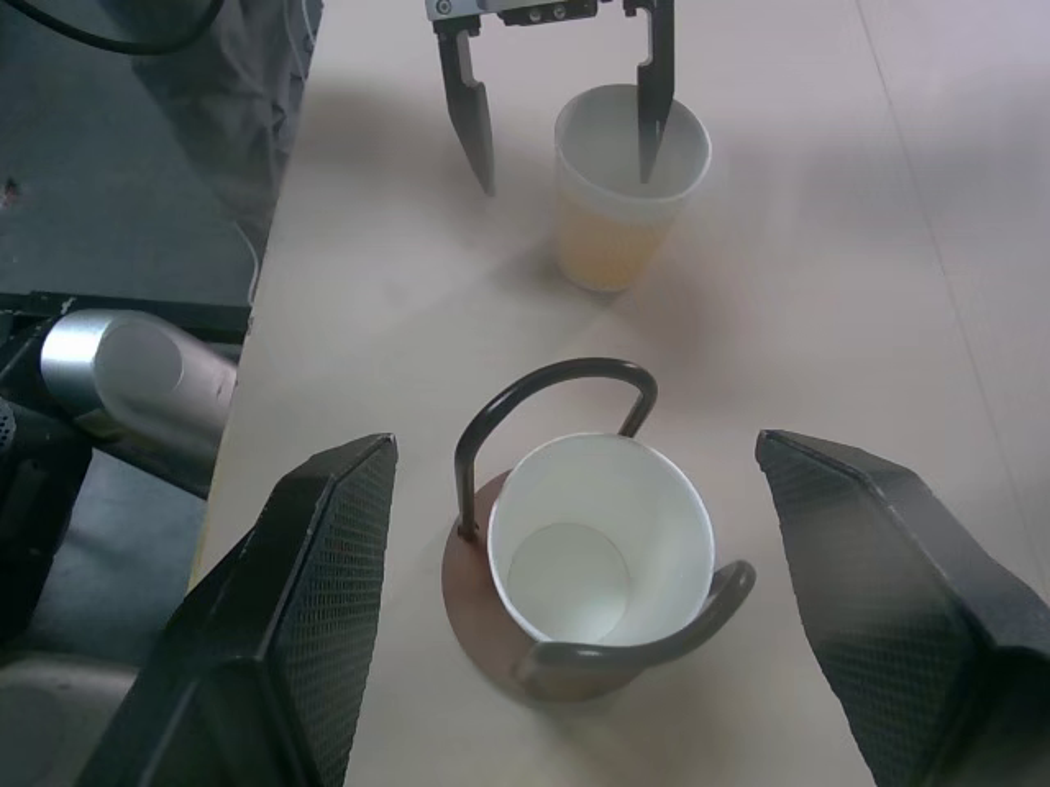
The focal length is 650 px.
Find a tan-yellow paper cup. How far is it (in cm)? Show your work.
Pixel: (617, 217)
Opposite edges: (633, 86), (633, 282)
Span in pixels = 282 - 86 = 196 px
True span ≈ 9.7 cm
Distance from the camera = focal length · true span / span in pixels = 650 · 9.7 / 196 = 32.2 cm
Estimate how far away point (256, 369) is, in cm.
32.8
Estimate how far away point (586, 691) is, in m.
0.272
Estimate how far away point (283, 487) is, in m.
0.077
